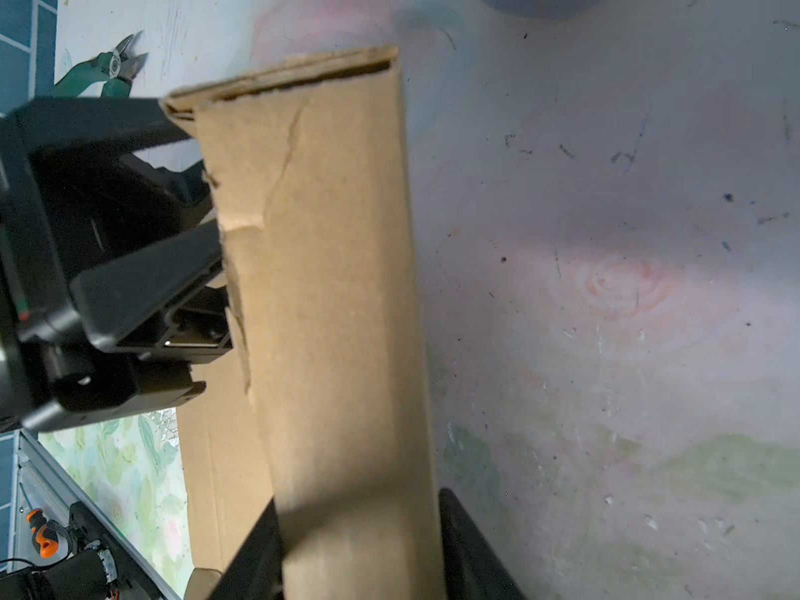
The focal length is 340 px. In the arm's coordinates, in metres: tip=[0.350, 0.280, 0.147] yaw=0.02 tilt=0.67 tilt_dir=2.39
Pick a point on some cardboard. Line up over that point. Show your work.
Cardboard: pixel (299, 130)
Where the gripper would land: (357, 503)
Error right in the picture ≈ 0.003 m
Error up in the picture ≈ 0.084 m
Picture right, in the arm's axes = (cos(yaw), sin(yaw)) = (cos(0.02), sin(0.02)) = (1.000, 0.020)
Picture up, in the arm's axes = (-sin(yaw), cos(yaw)) = (-0.020, 1.000)
Move = error right × picture right + error up × picture up = 0.003 × (1.000, 0.020) + 0.084 × (-0.020, 1.000) = (0.001, 0.084) m
New position = tip + move = (0.350, 0.280) + (0.001, 0.084) = (0.351, 0.364) m
Length of the move = √(0.001² + 0.084²) = 0.084 m
Lined up already (within 0.02 m)? 0.084 ≥ 0.02, so no
